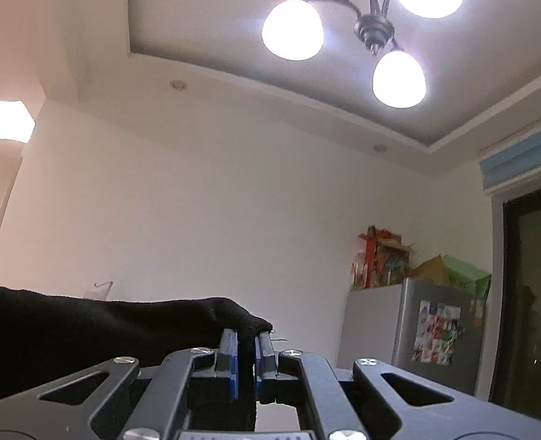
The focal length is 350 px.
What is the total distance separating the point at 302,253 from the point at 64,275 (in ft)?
4.022

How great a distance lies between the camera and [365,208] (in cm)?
205.2

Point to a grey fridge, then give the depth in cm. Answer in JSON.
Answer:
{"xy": [410, 334], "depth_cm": 134.4}

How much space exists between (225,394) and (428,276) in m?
1.903

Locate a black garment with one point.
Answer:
(20, 334)

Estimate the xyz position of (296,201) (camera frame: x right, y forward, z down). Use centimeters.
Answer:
(14.1, 193.0, -10.0)

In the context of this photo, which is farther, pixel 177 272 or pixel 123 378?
pixel 177 272

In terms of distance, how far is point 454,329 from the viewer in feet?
4.637

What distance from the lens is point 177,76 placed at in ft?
5.577

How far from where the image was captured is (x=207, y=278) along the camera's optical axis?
5.541ft

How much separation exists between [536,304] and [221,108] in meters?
2.016

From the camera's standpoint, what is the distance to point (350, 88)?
5.640ft

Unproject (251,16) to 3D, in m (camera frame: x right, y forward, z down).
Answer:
(-0.070, 1.355, -0.890)

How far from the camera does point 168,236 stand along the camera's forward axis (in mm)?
1686

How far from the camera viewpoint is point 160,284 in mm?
1615

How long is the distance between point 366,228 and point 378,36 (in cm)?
140.0

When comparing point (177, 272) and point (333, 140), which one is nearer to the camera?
point (177, 272)

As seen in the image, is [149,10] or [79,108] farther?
[79,108]

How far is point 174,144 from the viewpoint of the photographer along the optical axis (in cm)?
180.8
